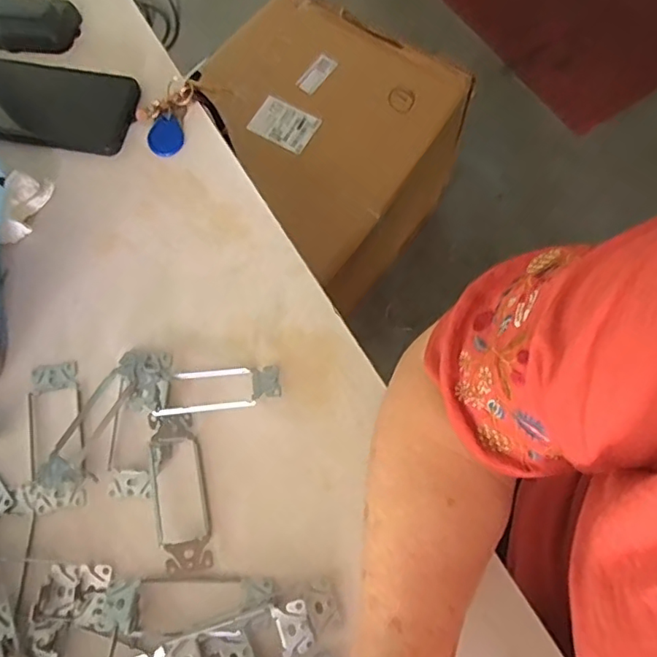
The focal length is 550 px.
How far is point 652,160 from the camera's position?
153.9 centimetres

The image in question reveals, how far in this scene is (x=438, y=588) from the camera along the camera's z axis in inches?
11.01

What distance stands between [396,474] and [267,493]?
4.54 inches

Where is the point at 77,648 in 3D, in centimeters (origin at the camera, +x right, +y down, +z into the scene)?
(-16.0, 20.5, 34.0)

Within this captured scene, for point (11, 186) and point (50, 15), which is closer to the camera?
point (11, 186)

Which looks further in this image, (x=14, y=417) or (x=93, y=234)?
(x=93, y=234)

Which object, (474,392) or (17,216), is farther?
(17,216)

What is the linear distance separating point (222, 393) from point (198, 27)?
1409mm

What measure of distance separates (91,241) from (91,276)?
0.03 metres

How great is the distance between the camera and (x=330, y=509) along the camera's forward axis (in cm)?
37.1

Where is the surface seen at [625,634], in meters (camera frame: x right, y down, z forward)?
(0.120, 0.124, 0.222)

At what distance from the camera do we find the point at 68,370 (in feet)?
1.33

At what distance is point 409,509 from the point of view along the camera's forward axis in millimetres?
293

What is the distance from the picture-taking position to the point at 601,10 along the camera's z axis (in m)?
1.47

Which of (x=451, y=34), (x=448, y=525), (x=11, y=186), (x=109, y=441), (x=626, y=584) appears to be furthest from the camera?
(x=451, y=34)

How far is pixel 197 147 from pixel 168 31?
4.052ft

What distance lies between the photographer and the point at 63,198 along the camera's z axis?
1.485ft

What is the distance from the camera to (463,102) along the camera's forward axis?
94.6cm

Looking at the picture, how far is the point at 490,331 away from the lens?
0.30 meters

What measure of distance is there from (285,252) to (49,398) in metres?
0.21

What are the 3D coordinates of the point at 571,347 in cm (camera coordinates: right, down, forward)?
(10.2, 0.8, 23.2)

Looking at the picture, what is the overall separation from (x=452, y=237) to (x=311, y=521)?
0.97m

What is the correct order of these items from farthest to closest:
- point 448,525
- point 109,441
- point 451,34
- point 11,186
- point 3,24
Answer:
point 451,34
point 3,24
point 11,186
point 109,441
point 448,525
